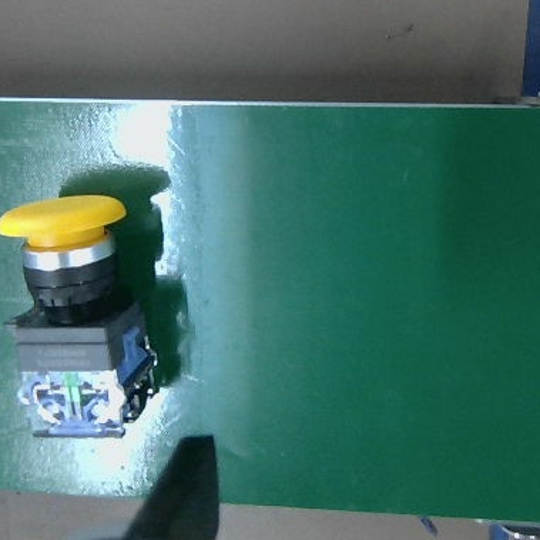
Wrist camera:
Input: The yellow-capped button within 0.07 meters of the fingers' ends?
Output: No
